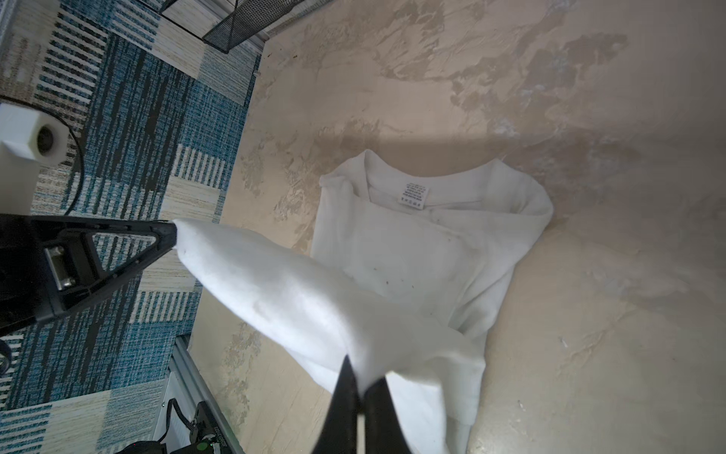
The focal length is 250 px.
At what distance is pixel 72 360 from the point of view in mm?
508

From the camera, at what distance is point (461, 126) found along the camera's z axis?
25.2cm

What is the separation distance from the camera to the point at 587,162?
0.607 ft

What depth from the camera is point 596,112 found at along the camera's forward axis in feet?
0.613

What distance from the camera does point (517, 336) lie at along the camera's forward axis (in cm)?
19.3

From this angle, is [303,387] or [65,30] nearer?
[303,387]

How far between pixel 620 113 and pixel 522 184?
0.073 m

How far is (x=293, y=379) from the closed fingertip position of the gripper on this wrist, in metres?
0.299

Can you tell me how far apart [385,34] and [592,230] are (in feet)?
1.059

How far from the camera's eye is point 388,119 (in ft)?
1.032

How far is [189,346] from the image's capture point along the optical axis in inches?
22.78

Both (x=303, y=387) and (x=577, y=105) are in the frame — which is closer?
(x=577, y=105)

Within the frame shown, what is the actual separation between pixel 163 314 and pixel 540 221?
2.504ft

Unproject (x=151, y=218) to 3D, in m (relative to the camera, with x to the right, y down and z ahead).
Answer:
(-0.456, -0.014, 0.561)

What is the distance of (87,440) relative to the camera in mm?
544

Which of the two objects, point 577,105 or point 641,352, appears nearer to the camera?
point 641,352

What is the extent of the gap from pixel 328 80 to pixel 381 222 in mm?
259

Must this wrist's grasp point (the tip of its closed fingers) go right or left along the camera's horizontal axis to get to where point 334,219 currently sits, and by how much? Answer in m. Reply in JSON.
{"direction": "left", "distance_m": 0.032}

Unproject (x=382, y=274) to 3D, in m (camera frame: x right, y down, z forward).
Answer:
(0.026, 0.051, 0.281)

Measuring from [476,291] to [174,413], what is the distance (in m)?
0.687

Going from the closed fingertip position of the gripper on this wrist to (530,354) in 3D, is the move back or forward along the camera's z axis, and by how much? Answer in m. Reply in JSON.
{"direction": "forward", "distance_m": 0.092}

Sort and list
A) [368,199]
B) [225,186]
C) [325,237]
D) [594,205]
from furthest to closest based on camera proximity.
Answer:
[225,186], [325,237], [368,199], [594,205]

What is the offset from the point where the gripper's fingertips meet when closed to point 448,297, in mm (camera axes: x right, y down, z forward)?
(82, 12, 137)

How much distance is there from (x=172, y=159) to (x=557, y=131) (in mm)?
687

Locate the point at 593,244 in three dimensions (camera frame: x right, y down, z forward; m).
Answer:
(0.162, 0.013, 0.175)

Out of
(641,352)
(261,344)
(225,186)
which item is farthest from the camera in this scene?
(225,186)

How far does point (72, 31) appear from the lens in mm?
438
